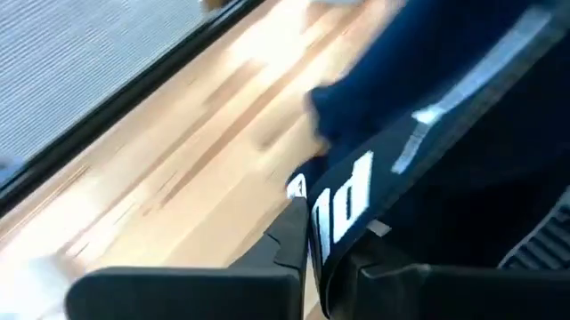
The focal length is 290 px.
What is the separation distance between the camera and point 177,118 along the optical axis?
36.2 cm

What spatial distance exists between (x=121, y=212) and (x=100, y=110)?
0.152 m

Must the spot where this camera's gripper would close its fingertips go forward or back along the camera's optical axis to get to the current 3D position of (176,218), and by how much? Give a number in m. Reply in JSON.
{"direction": "forward", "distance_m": 0.191}

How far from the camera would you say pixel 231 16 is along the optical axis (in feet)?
1.427

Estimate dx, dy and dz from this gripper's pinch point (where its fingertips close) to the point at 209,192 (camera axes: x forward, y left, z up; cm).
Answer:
(20.0, 9.3, -1.3)

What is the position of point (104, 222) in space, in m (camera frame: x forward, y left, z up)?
(0.307, 0.196, -0.064)

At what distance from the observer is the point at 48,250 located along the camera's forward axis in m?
0.299

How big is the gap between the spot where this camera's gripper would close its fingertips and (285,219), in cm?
2.9

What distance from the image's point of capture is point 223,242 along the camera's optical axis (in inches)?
11.15

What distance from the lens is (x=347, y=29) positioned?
40.5 centimetres

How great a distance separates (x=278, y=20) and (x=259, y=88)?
0.133 m

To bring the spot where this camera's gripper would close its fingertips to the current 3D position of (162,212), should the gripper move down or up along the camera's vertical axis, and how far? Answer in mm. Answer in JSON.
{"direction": "down", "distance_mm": 34}

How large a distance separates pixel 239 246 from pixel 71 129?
0.892 feet

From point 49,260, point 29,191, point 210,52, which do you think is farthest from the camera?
point 210,52

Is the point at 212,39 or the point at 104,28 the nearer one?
the point at 104,28

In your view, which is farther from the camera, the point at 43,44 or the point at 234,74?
the point at 234,74

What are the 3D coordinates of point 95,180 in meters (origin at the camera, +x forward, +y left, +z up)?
(0.333, 0.223, -0.020)

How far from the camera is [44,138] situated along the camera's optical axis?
0.355 meters

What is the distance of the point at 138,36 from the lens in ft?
1.236

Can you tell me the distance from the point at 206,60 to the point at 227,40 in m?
0.046

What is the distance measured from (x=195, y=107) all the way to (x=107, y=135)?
117mm

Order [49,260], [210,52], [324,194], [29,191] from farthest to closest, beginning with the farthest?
[210,52], [29,191], [49,260], [324,194]

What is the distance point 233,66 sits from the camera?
39.5 centimetres

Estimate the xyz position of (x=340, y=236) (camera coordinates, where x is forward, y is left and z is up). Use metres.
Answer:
(0.073, -0.014, -0.019)

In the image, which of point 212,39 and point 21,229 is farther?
point 212,39

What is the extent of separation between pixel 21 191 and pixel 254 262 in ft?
1.338

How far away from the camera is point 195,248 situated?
0.928 feet
